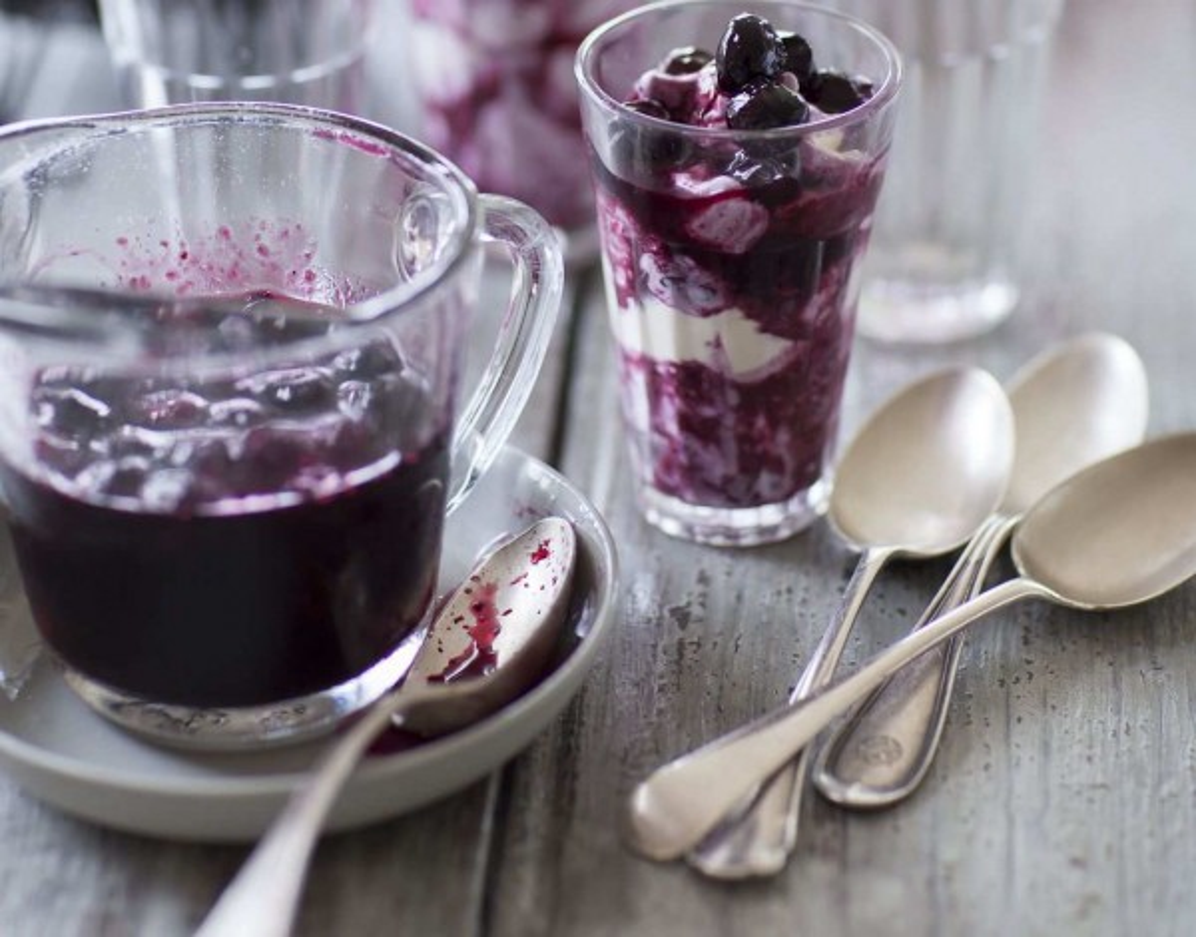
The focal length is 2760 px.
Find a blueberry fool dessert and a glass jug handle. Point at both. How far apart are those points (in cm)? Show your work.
Blueberry fool dessert: at (738, 262), depth ~ 53.4 cm
Glass jug handle: at (509, 343), depth ~ 53.3 cm
Gap in the image plane ~ 4.7 cm
Depth gap = 53.4 - 53.3 = 0.1 cm
Straight-line distance = sqrt(gap in the image plane**2 + depth gap**2) = sqrt(4.7**2 + 0.1**2) = 4.7 cm
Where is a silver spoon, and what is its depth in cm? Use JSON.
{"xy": [884, 517], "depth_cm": 56.3}
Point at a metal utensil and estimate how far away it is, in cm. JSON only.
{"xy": [1049, 449], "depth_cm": 58.1}
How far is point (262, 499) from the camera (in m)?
0.470
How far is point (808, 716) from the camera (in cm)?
48.2
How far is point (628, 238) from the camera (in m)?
0.543
